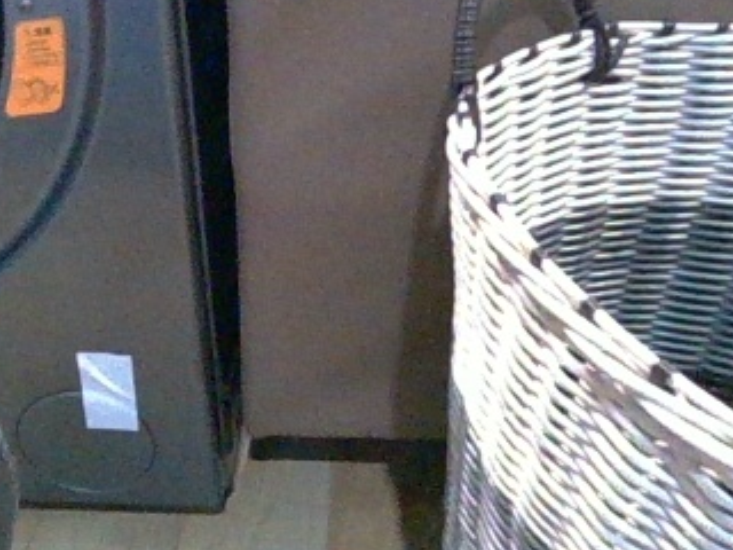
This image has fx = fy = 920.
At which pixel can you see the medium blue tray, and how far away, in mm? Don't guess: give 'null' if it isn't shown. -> null
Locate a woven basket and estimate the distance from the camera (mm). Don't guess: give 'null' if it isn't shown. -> (706, 363), 699 millimeters
